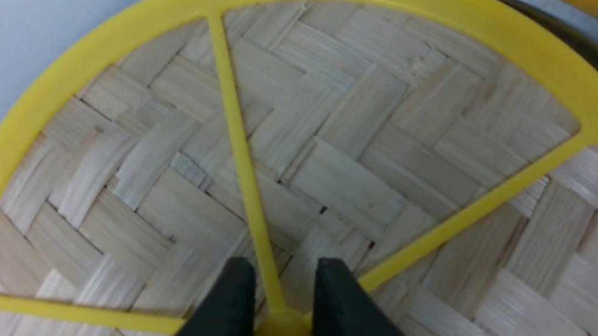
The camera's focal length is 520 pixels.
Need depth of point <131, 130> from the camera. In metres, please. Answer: Close to 0.151 metres.
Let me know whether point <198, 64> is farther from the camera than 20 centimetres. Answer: no
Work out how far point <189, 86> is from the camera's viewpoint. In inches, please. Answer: Point <189, 86> sits about 6.1 inches away.
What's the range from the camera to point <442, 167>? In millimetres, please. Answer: 139 millimetres, roughly.
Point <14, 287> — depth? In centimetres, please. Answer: Depth: 14.3 centimetres.
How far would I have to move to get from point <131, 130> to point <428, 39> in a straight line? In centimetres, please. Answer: About 9.0 centimetres.
